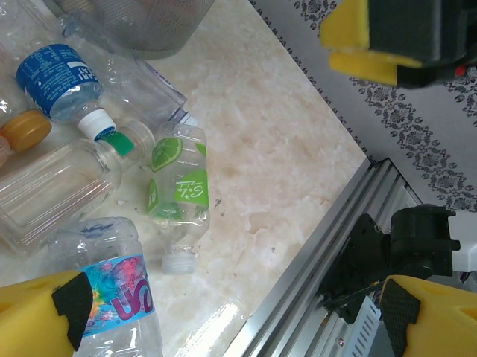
After the wrist spins the camera 180 degrees about its viewing axis, where does the grey bin at (154, 27) appear, right or left? right
Suppose the white cap at (97, 124) gets flicked horizontally so it crosses the whole picture before leaving. Does it go left or right? right
